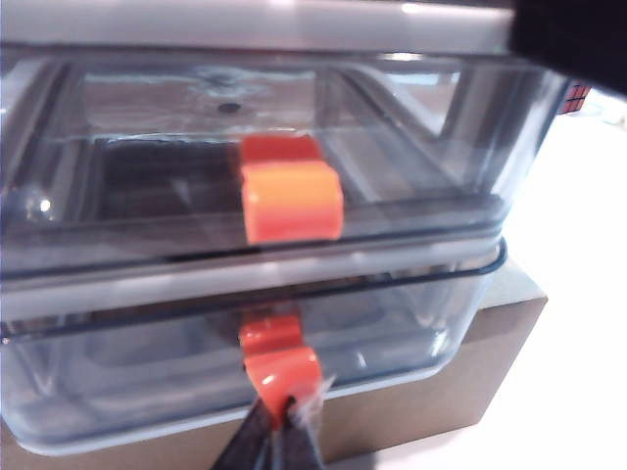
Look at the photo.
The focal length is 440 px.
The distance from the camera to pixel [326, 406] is eighteen centimetres.
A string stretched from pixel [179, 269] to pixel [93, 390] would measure four centimetres.
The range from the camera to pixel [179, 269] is nine centimetres.
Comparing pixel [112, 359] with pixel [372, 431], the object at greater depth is pixel [372, 431].
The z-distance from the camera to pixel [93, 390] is eleven centimetres.
